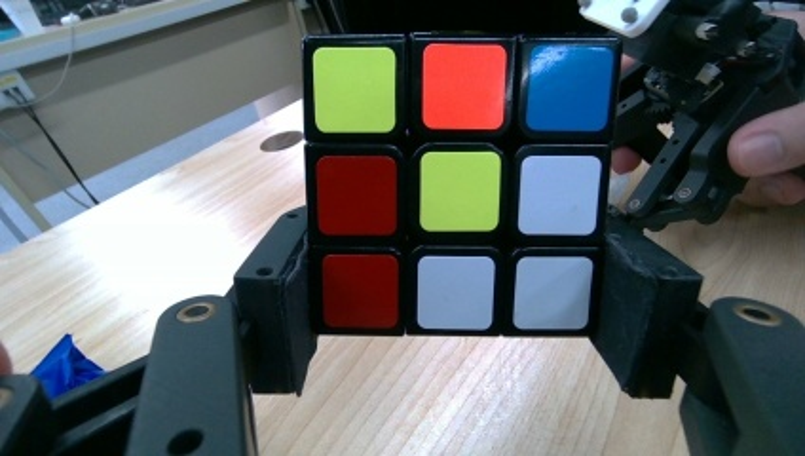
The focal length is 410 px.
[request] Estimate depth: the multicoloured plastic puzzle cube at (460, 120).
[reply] The multicoloured plastic puzzle cube at (460, 120) sits about 7.9 cm away.
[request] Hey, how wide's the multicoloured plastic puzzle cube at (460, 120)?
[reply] That'd be about 5.9 cm.
